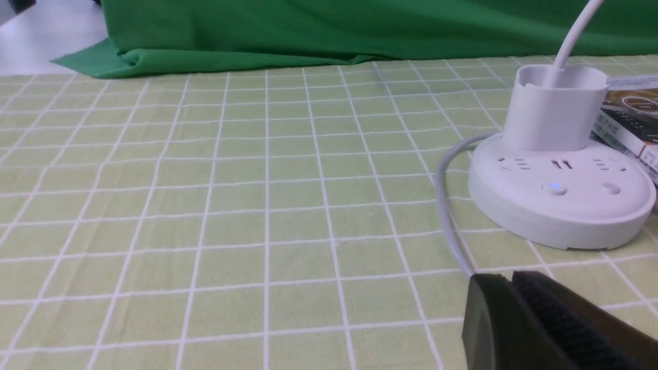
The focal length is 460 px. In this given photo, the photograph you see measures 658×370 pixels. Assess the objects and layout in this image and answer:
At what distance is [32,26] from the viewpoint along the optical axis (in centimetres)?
74.7

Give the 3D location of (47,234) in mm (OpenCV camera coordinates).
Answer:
(-208, 32, 342)

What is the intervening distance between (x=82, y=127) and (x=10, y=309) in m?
0.241

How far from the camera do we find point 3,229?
0.347 m

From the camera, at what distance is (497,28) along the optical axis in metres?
0.607

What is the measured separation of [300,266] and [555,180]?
200mm

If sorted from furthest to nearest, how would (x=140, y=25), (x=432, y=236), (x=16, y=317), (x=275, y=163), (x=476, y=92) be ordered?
(x=140, y=25)
(x=476, y=92)
(x=275, y=163)
(x=432, y=236)
(x=16, y=317)

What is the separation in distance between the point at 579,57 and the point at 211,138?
1.672 ft

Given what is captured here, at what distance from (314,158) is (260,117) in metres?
0.102

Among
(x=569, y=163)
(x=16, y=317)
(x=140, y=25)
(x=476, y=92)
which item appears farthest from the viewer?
(x=140, y=25)

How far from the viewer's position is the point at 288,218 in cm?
35.9

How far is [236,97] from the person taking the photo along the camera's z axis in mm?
534

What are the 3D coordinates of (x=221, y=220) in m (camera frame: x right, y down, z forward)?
(-0.084, 0.023, 0.356)

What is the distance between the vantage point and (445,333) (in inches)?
10.73

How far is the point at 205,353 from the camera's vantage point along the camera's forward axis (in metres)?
0.262

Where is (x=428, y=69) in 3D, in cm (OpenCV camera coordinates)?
(12.7, -15.7, 60.4)

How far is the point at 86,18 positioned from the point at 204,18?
1.091 ft

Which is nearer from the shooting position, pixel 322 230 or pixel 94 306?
pixel 94 306

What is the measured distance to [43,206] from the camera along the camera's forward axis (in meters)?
0.369

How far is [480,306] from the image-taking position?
106 mm

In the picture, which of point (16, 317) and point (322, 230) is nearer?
point (16, 317)

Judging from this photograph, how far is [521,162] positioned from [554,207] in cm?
5.4

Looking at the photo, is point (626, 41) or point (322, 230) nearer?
point (322, 230)
